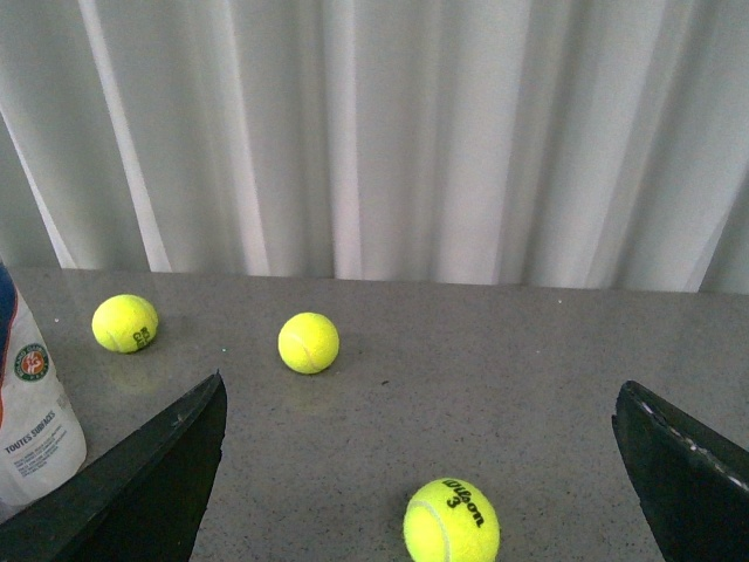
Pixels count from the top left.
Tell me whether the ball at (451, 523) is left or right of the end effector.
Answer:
right
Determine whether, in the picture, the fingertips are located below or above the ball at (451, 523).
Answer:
above
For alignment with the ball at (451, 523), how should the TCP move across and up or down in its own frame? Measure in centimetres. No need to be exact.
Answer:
right by 4 cm, down by 22 cm
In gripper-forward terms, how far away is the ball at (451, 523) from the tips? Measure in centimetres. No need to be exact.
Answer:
11 cm
